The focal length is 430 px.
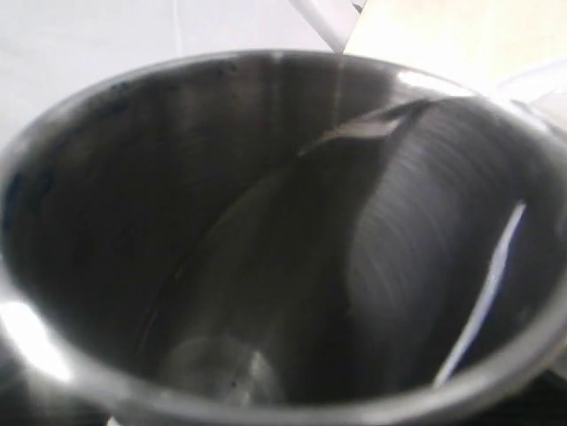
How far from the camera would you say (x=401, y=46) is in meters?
0.619

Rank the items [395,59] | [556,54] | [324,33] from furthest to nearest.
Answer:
[324,33] > [395,59] > [556,54]

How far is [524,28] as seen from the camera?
0.443 m

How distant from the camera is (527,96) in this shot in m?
0.376

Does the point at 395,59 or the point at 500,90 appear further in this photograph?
the point at 395,59

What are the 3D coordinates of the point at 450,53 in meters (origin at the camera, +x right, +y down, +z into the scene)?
(0.198, -0.163, 0.516)

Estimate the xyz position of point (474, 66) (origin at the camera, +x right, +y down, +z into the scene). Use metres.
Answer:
(0.205, -0.135, 0.467)

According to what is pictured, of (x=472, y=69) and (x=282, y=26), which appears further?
(x=282, y=26)

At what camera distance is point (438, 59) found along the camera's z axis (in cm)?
52.8

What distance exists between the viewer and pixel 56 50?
1.522 feet

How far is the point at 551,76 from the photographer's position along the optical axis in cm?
37.2

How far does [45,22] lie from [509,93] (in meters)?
0.468

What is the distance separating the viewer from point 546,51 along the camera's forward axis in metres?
0.401

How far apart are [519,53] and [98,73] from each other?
43.7 cm

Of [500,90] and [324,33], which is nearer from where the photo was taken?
[500,90]

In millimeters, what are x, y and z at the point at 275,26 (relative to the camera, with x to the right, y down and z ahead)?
(-11, -271, 712)

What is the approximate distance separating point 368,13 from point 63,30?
0.525m

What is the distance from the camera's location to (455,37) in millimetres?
529

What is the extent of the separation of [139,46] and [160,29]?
0.151 feet

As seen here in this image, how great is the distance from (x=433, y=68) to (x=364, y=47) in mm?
215

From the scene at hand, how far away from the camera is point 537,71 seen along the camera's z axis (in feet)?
1.269

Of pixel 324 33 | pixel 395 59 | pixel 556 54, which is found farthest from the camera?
pixel 324 33

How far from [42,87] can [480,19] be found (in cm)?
48.7
